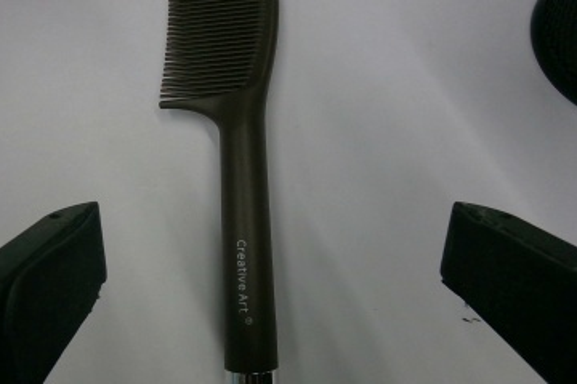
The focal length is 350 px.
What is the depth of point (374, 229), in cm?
14.4
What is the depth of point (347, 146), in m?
0.152
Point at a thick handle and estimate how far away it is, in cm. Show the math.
Location: (247, 244)
Edge pixels: (223, 245), (269, 243)
Apparent span = sqrt((269 - 223)**2 + (245 - 243)**2) = 46 px
Actual span ~ 1.7 cm
Distance from the camera = focal length * actual span / apparent span = 350 * 1.7 / 46 = 12.9 cm
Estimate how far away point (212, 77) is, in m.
0.154
